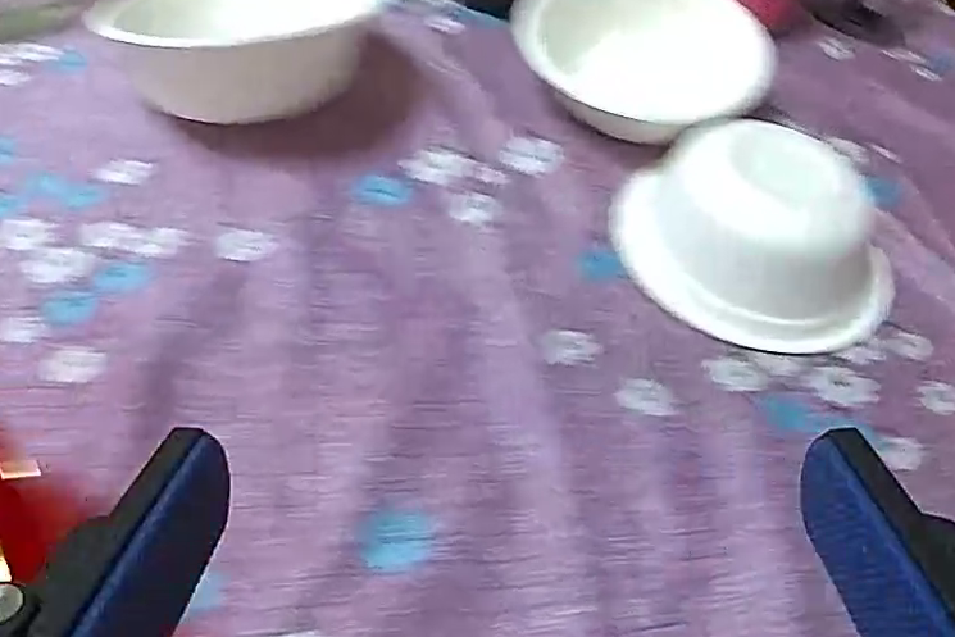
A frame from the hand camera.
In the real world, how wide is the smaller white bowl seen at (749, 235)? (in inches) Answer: 4
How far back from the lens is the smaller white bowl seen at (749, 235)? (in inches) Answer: 12
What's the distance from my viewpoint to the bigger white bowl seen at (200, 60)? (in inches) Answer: 12
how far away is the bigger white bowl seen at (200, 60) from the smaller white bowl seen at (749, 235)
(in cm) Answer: 24
